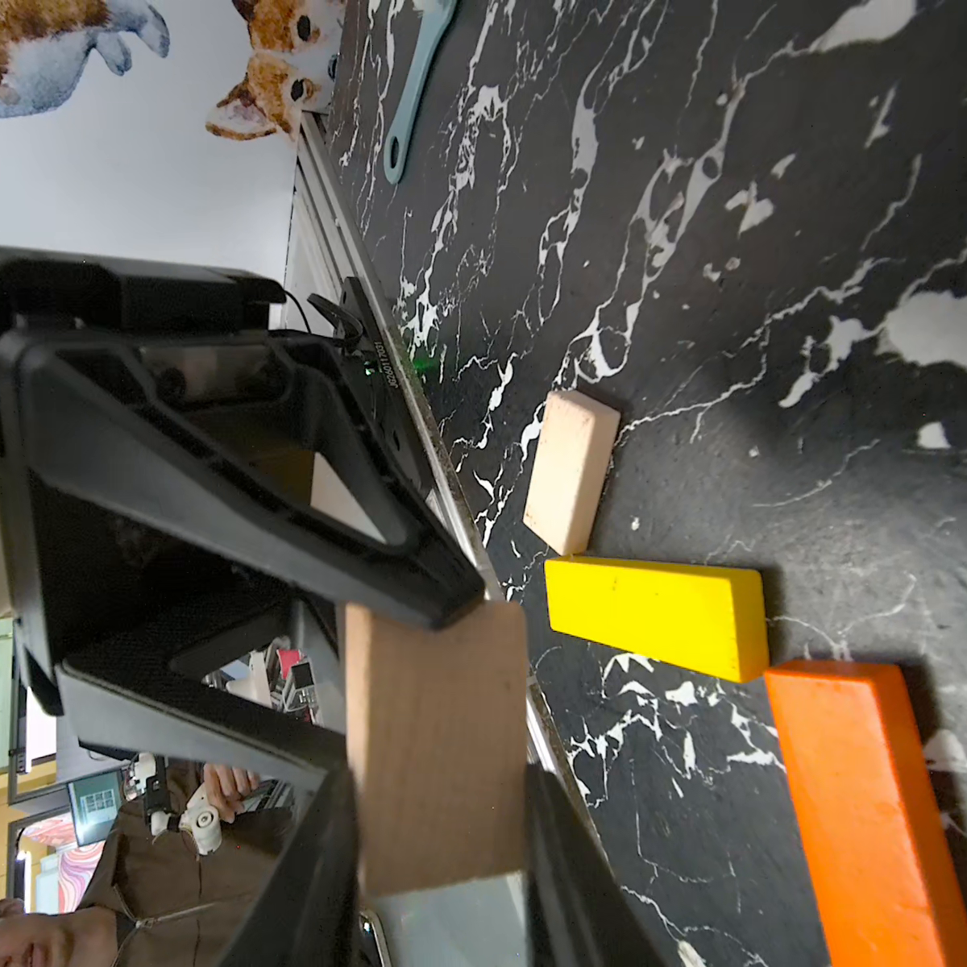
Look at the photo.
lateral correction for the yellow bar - right
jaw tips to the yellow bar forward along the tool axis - 8 cm
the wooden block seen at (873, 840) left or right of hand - right
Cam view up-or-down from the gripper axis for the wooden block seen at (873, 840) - down
